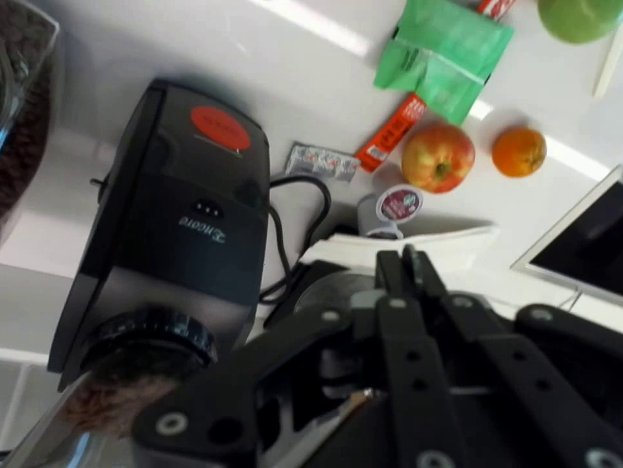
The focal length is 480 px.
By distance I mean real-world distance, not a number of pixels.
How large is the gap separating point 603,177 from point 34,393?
65.9 cm

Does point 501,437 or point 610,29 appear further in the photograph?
point 610,29

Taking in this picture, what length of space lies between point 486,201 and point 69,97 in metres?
0.449

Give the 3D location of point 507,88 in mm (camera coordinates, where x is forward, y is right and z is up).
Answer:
(465, 192, 142)

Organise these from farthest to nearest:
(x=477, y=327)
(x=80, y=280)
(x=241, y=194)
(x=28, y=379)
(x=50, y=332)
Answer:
(x=50, y=332) > (x=28, y=379) > (x=241, y=194) > (x=80, y=280) > (x=477, y=327)

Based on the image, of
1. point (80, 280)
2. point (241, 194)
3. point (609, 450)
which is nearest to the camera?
point (609, 450)

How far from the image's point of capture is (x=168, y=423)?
8.5 centimetres

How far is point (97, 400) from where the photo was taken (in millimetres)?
230

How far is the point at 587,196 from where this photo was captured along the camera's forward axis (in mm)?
581

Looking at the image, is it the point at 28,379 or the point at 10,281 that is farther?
the point at 10,281

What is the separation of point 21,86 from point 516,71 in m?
0.409

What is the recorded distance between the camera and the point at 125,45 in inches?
15.22

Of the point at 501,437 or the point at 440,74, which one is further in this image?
the point at 440,74

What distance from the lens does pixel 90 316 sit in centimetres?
27.4

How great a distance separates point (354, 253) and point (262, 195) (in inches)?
8.17

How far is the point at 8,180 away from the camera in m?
0.331

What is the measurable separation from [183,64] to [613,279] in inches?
26.27

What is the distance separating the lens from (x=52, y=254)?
1.712 ft

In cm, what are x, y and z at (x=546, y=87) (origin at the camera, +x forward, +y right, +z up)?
(47.0, 23.2, 14.5)

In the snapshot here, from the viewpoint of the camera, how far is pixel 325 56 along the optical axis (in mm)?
418

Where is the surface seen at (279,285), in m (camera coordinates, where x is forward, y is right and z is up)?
(0.592, -0.040, -0.064)

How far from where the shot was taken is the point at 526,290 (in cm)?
69.3

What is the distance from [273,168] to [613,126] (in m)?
0.370
